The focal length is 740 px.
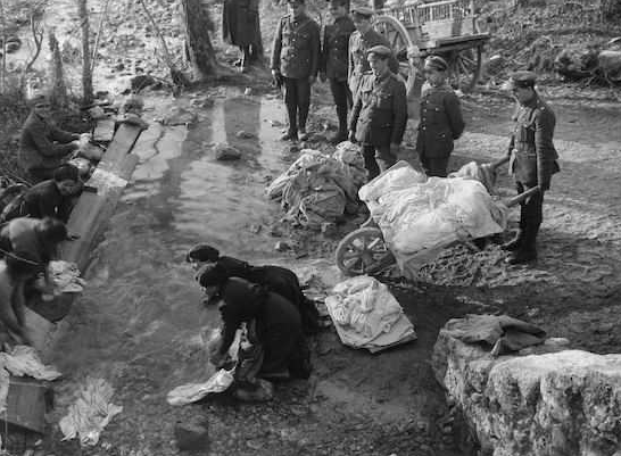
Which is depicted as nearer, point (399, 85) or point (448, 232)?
point (448, 232)

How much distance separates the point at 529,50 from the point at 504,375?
7813 mm

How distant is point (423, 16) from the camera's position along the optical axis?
9835mm

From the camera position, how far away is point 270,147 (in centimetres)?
899

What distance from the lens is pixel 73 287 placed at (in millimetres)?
6389

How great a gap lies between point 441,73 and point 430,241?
1961 millimetres

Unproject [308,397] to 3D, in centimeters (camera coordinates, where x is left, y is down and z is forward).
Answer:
(1, 122, 533)

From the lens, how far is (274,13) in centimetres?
1303

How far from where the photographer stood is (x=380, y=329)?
5.70 meters

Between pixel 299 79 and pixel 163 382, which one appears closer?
pixel 163 382

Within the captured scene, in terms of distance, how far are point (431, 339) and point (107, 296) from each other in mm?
2791

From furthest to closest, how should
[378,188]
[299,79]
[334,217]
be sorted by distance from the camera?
[299,79], [334,217], [378,188]

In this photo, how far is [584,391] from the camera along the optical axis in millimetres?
3794

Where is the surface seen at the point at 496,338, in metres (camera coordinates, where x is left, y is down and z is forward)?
(-1.24, 0.74, 4.97)

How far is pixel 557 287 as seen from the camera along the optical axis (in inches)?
242

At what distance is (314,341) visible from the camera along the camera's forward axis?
5.82 metres

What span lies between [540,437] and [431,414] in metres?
1.20

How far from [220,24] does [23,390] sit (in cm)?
918

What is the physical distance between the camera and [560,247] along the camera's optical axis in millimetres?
6670

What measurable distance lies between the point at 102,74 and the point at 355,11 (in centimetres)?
489

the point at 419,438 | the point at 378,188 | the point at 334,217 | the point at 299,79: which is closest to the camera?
the point at 419,438

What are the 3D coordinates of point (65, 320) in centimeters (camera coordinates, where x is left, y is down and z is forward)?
(203, 76, 611)

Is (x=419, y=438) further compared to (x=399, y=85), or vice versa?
(x=399, y=85)
